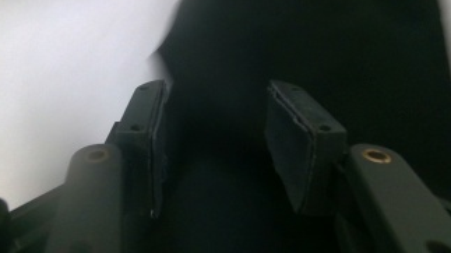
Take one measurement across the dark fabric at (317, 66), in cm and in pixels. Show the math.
Real size ~ 15.0 cm
Edge pixels: (166, 66), (448, 66)
Size in the image = 448 - 166 = 282 px
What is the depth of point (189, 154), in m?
0.149
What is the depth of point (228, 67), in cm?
17.7
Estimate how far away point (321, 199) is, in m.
0.073
